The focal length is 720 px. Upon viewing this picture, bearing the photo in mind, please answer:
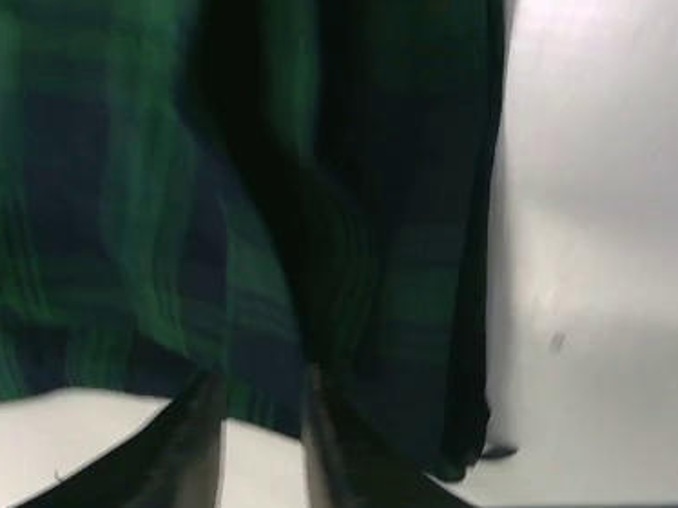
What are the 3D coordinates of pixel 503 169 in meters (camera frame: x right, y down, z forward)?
(0.050, -0.026, 0.224)

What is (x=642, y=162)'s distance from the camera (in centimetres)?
20.4

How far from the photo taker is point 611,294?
0.213m

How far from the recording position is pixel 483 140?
0.220 metres

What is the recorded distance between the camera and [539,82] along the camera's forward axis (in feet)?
0.704

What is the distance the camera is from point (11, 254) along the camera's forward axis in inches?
11.09

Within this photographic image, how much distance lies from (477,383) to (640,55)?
107mm

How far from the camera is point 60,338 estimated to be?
29.0 centimetres

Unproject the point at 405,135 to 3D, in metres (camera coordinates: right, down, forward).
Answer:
(0.020, -0.037, 0.228)

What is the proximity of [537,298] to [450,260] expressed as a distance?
0.029 m

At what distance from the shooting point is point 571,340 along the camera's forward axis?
22.0 centimetres

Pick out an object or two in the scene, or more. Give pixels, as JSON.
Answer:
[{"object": "skirt", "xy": [67, 124]}]

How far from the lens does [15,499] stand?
0.405 metres
